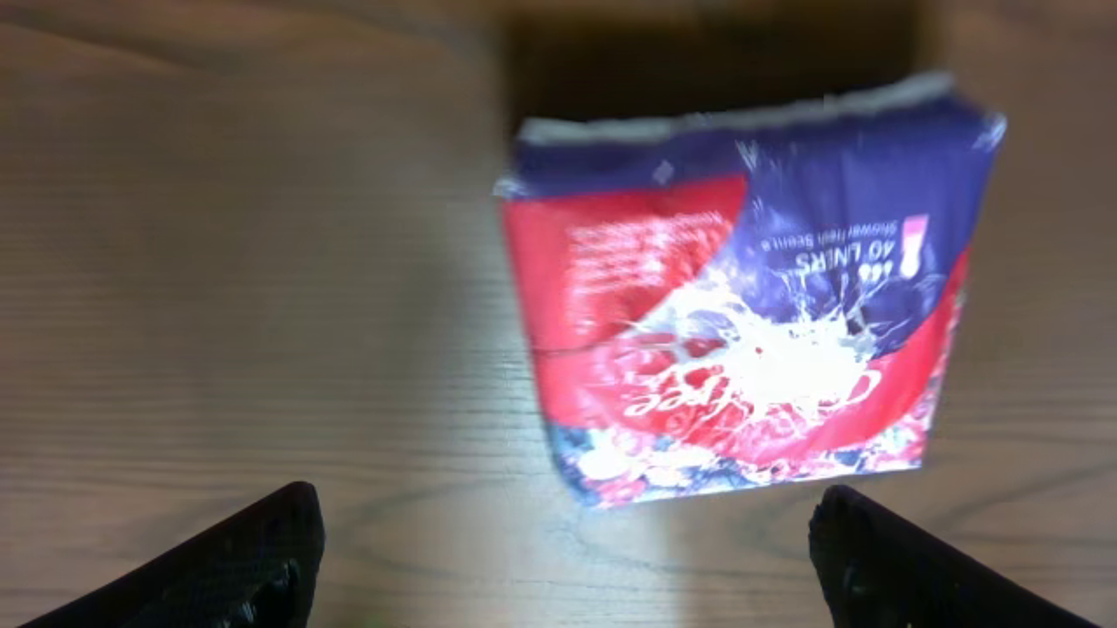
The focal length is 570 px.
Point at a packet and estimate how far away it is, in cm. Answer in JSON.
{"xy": [739, 243], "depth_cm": 14.8}
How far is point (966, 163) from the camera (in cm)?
14.5
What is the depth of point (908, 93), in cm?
15.9
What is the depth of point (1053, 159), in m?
0.198
